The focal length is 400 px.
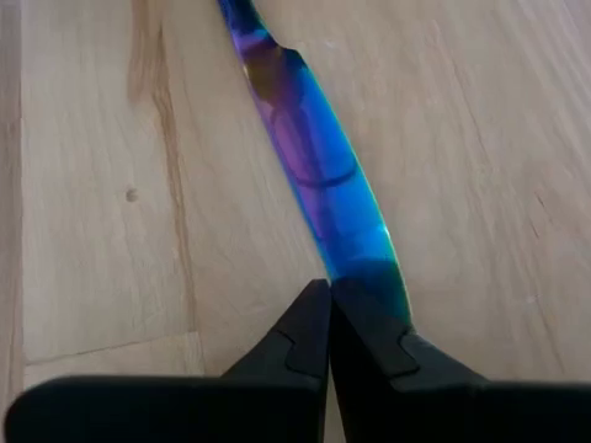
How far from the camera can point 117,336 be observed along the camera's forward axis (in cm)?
10.4

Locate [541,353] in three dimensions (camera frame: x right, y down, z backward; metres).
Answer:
(0.064, 0.035, -0.104)

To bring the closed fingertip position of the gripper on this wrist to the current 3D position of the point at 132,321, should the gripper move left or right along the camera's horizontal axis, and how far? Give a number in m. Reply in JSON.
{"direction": "left", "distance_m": 0.052}

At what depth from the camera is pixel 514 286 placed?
0.108 meters

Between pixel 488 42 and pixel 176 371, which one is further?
pixel 488 42

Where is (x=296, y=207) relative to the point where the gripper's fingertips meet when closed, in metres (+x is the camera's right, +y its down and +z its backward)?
(-0.009, -0.023, -0.005)

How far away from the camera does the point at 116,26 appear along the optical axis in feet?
0.430

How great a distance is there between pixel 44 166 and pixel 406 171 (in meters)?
0.108

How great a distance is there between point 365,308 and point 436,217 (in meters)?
0.044

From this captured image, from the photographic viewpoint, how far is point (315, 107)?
0.118 metres

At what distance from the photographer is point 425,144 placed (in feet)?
0.394

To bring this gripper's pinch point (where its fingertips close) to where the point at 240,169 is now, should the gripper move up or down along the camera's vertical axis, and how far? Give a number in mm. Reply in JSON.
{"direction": "up", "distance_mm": 35}

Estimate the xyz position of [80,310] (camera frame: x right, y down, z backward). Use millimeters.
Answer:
(-58, 24, -106)

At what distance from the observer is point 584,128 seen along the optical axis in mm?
122

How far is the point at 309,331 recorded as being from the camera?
2.83 inches

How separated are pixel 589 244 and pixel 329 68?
9.2 cm

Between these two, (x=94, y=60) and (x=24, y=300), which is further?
(x=94, y=60)

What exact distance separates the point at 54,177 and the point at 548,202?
0.476ft

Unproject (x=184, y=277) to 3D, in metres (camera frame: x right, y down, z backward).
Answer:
(-0.031, 0.015, -0.108)

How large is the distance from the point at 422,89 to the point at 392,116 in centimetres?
1.4

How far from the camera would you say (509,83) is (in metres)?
0.126

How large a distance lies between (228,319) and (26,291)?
0.057 metres

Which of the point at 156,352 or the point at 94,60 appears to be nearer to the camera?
the point at 156,352

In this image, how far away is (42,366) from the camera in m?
0.101

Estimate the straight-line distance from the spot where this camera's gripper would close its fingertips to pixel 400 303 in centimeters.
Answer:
2.0
